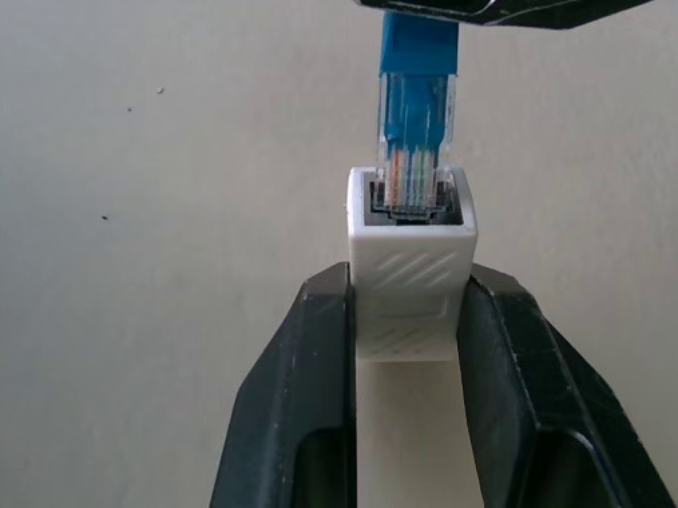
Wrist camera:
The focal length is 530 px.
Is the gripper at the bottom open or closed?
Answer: Closed on an object
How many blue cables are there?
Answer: One
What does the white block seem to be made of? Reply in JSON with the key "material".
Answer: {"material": "plastic"}
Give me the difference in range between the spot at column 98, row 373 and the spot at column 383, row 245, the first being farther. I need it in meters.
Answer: 0.024
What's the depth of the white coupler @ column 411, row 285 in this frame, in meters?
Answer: 0.088
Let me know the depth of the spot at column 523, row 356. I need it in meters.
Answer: 0.067
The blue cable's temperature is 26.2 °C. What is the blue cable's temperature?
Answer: 26.2 °C
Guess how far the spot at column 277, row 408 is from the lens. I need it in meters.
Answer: 0.064
